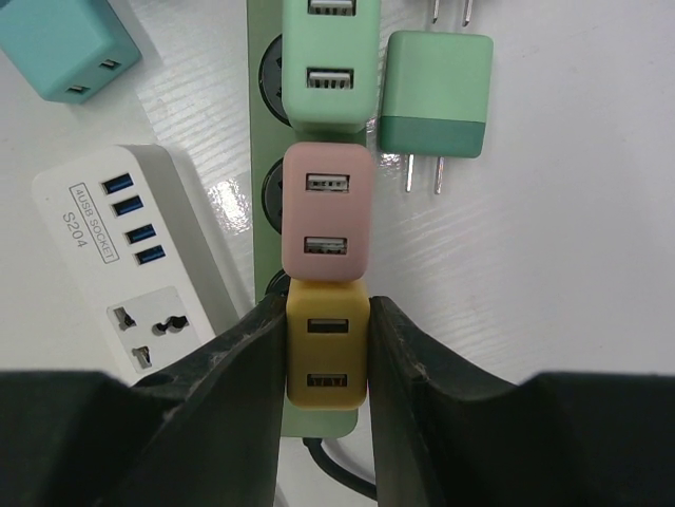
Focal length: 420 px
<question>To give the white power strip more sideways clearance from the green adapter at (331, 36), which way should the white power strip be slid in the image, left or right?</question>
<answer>left</answer>
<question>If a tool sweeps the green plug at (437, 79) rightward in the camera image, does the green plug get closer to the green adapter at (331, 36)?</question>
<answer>no</answer>
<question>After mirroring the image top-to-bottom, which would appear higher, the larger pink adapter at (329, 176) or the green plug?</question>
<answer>the larger pink adapter</answer>
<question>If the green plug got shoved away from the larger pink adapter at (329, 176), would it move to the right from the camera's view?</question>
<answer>yes</answer>
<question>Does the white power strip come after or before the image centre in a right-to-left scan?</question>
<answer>after</answer>
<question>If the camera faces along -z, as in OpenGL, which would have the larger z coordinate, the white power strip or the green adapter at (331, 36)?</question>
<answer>the green adapter</answer>
